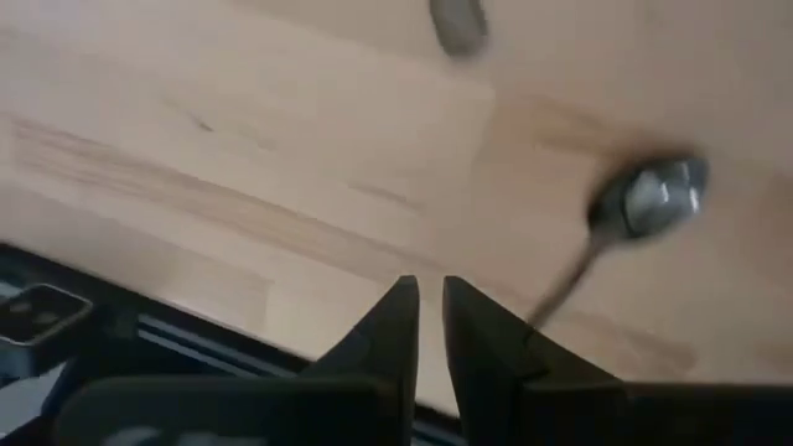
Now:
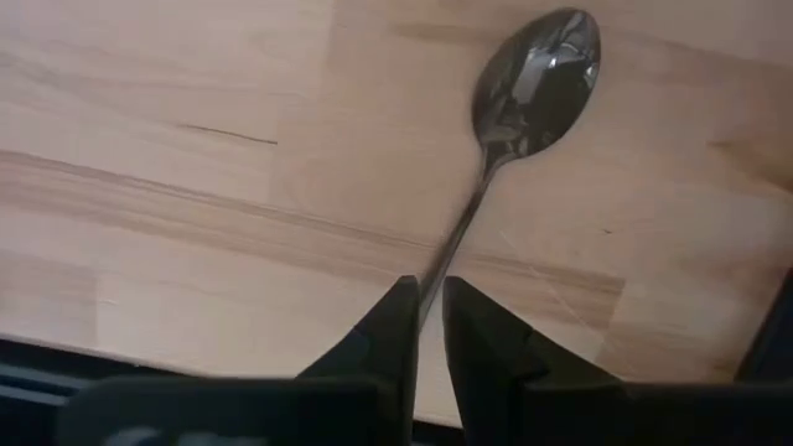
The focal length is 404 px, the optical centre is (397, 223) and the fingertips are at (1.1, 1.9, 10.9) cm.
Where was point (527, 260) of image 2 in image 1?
[615, 325]
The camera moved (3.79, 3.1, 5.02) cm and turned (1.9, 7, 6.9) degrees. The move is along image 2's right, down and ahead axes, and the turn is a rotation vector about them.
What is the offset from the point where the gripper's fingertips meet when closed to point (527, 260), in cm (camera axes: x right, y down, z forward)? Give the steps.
Same point in image 1: (615, 325)
Lens distortion: small
With the camera's turn undone = (615, 325) rotated by (-1.9, -7, -6.9) degrees = (567, 310)
Disparity in y = 310 - 260 = 50 px
Pixels from centre = 310 - 223 = 87 px
Depth = (focal length * move down - pixels from centre * move ahead) / disparity = (404 * 3.1 - 87 * 5.02) / 50 = (1252.4 - 436.74) / 50 = 815.66 / 50 = 16.3 cm
Right of the camera = (x - centre x) * depth / focal length = (527 - 397) * 16.3 / 404 = 5.2 cm
Down from the camera = (y - centre y) * depth / focal length = (260 - 223) * 16.3 / 404 = 1.5 cm
Offset = (right, down, depth) - fingertips = (5.2, 1.5, 16.3) - (1.1, 1.9, 10.9) = (4.1, -0.4, 5.4) cm
If I closed now, would that point be between the fingertips? no
